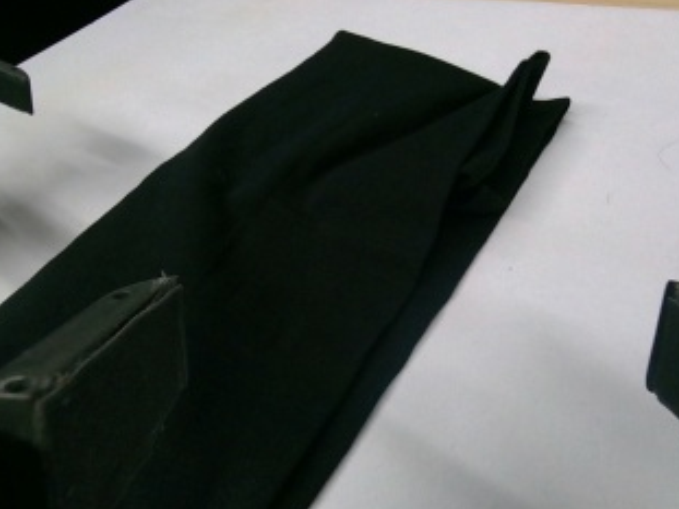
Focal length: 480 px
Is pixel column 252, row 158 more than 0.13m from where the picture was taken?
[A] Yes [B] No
A

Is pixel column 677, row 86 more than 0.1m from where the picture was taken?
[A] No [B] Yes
B

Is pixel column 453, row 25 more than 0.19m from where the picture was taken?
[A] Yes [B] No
A

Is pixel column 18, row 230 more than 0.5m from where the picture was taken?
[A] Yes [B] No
B

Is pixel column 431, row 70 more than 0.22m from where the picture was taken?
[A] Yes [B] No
A

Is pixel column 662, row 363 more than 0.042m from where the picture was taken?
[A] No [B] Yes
B

